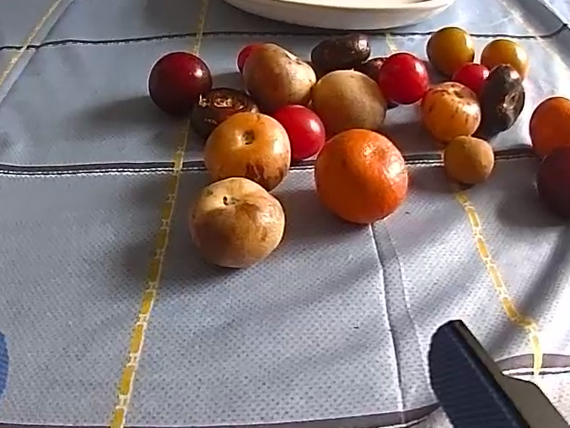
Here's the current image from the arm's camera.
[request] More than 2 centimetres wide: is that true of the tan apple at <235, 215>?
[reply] yep
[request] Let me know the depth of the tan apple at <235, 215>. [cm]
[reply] 21.9 centimetres
